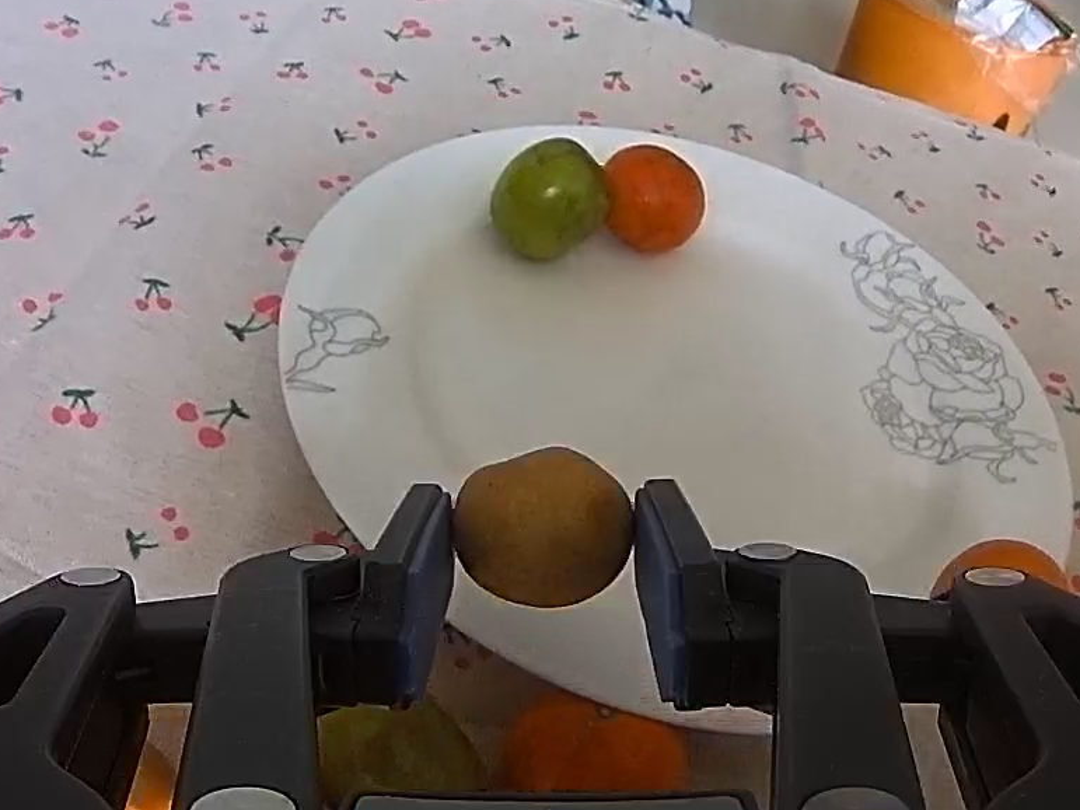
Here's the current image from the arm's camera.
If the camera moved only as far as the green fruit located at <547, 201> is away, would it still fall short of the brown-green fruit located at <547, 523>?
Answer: no
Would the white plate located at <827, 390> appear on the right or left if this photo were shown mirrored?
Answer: left
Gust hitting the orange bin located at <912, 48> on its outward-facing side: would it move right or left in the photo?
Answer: left
